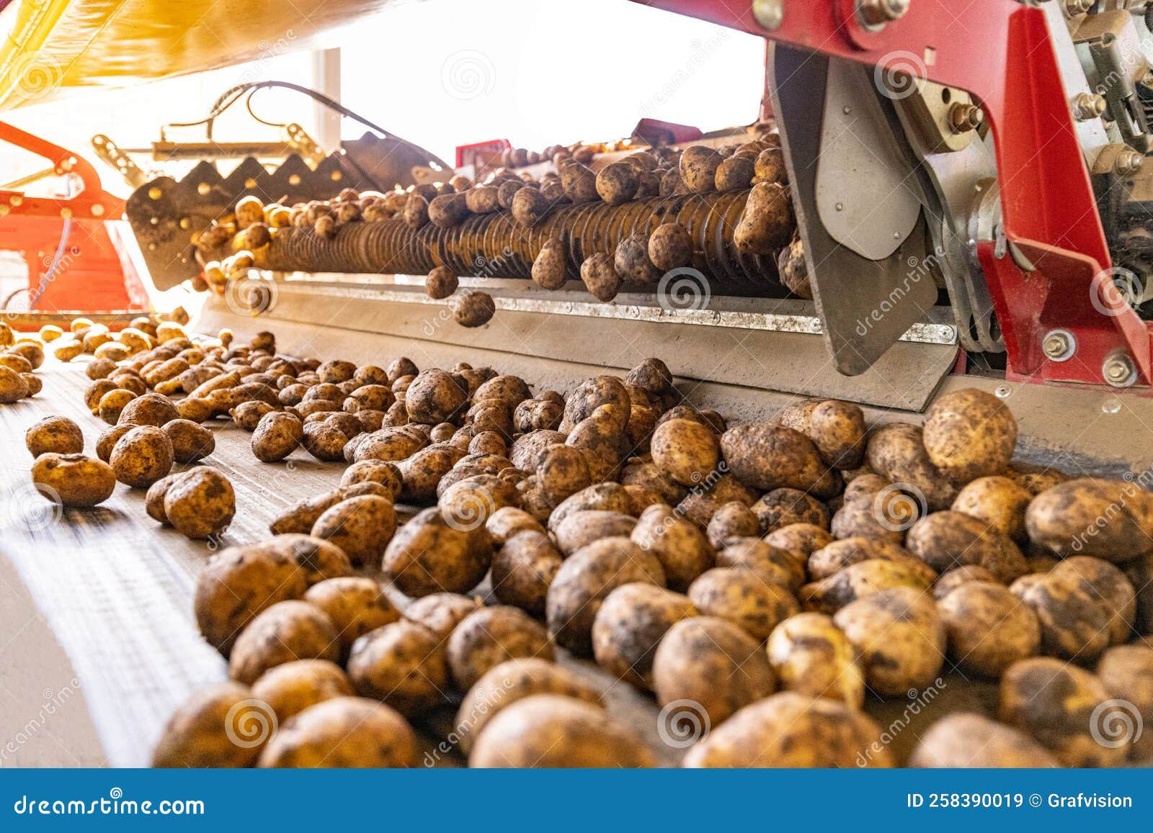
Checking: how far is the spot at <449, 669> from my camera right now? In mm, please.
It's about 744mm away.
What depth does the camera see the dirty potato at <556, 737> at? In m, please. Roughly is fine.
Close to 0.62m.
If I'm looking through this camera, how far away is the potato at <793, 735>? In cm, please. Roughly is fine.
About 64cm.
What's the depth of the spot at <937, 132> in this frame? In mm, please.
It's about 924mm away.
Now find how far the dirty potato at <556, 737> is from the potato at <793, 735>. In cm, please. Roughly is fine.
Somewhere around 12cm.
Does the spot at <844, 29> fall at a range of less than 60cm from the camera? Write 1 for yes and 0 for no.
0
